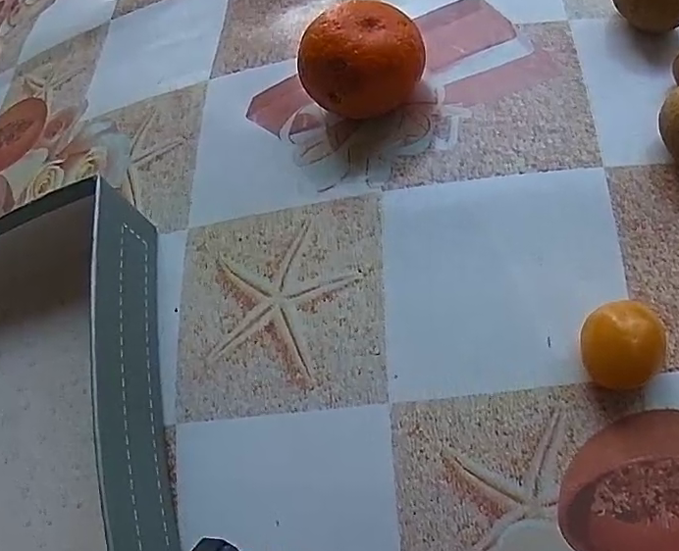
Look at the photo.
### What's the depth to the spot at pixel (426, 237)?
6.0 inches

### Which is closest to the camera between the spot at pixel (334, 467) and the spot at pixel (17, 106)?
the spot at pixel (334, 467)

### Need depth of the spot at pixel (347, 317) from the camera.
5.8 inches

